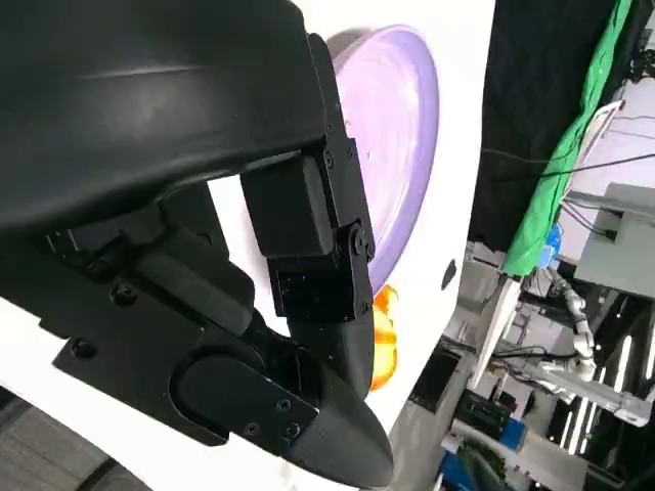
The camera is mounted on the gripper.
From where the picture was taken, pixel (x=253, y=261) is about 24 centimetres away.
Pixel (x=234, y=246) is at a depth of 22 centimetres.
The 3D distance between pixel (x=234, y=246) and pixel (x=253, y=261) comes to 2 centimetres.
